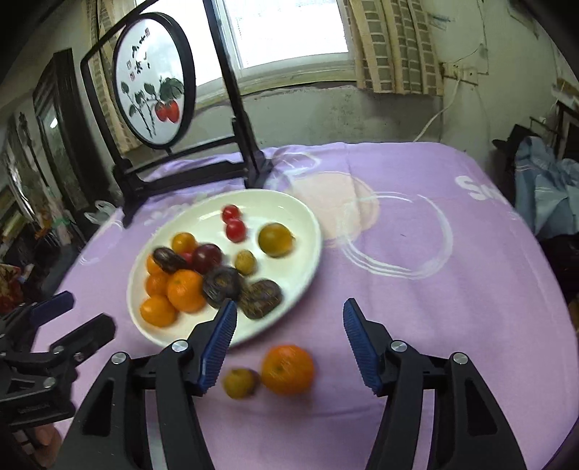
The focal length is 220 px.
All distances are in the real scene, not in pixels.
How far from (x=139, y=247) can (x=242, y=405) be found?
0.334 m

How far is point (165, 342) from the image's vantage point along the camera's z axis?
6.67 inches

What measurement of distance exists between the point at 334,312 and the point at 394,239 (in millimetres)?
112

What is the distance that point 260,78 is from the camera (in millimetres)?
769

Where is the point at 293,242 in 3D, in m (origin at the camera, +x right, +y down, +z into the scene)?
(0.003, -0.005, 0.268)

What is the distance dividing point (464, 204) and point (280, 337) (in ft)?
1.000

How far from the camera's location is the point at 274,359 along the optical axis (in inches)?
6.10

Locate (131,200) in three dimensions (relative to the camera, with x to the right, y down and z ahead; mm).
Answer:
(-397, -113, 445)

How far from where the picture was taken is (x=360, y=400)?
0.139 m

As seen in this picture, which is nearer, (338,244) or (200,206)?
(338,244)

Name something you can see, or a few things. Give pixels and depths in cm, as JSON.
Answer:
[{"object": "orange", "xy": [287, 368], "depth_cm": 14.7}]

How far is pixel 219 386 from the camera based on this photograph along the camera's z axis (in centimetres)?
16.6

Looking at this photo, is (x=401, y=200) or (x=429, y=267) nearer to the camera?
(x=429, y=267)

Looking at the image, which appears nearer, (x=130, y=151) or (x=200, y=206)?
(x=200, y=206)

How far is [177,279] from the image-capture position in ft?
0.691

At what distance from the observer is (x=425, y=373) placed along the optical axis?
0.061 meters

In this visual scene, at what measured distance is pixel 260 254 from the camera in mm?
270

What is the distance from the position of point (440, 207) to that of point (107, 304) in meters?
0.522
